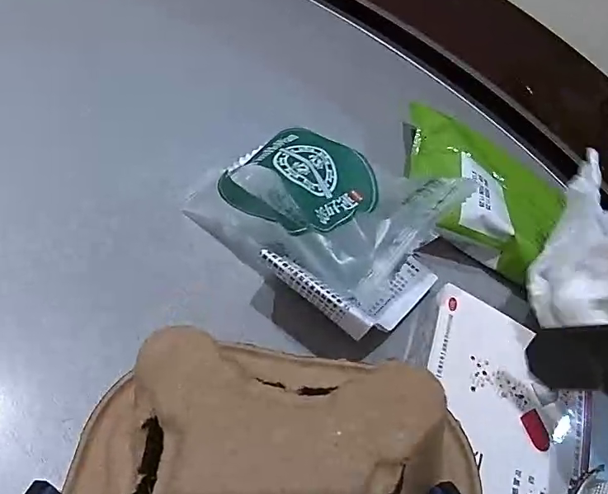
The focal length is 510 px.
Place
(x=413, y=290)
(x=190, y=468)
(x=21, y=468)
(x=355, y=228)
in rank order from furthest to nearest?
(x=413, y=290), (x=355, y=228), (x=21, y=468), (x=190, y=468)

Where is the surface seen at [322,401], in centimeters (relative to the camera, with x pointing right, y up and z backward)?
(0.4, -3.2, -10.1)

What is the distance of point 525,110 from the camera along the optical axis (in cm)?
28.3

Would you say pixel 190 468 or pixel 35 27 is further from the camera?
pixel 35 27

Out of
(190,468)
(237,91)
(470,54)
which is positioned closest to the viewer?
(190,468)

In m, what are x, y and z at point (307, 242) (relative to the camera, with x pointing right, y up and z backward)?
(0.001, 0.001, -0.140)

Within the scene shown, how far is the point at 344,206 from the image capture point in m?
0.15

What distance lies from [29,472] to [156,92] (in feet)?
0.56

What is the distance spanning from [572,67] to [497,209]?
4.76 inches

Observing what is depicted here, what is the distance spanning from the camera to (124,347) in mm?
138

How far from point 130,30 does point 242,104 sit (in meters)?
0.09

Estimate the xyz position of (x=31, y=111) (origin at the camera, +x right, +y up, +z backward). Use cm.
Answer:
(-11.4, 6.5, -19.2)

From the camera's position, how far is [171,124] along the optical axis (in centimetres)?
20.7

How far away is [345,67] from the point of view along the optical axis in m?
0.28

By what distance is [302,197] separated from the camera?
14.7 centimetres

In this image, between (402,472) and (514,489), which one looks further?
(514,489)

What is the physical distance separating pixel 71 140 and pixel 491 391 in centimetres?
17.8

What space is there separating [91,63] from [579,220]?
219mm

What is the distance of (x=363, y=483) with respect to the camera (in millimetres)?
87

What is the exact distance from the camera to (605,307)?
13.8cm

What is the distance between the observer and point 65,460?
112 mm

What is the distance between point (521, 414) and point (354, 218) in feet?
0.26
